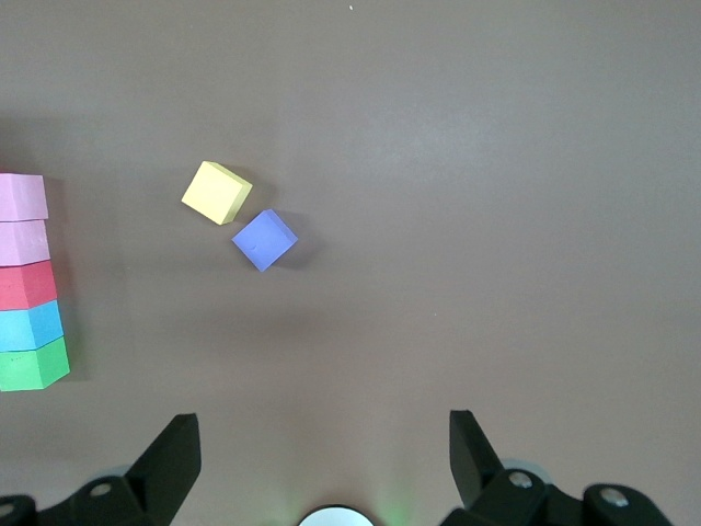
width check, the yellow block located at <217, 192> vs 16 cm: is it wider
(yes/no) no
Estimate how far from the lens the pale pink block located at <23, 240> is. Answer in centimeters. 58.3 cm
